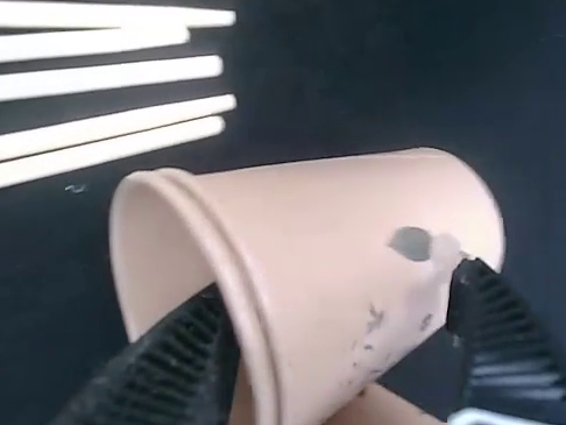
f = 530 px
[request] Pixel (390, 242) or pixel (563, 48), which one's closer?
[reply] Pixel (390, 242)
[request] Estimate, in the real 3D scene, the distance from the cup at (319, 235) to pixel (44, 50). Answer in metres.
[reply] Roughly 0.079 meters
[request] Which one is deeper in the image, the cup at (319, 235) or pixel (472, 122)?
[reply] Pixel (472, 122)
